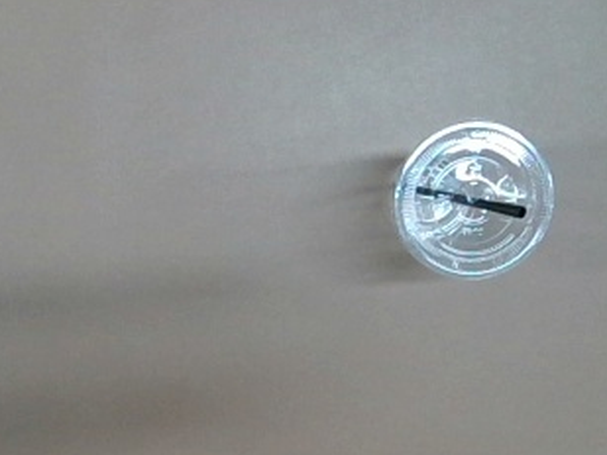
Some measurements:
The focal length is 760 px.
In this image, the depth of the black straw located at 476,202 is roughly 488 mm.
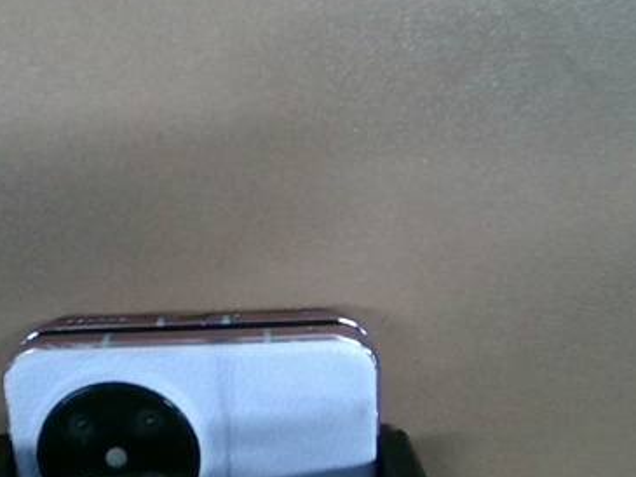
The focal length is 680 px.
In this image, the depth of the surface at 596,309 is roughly 148 mm.
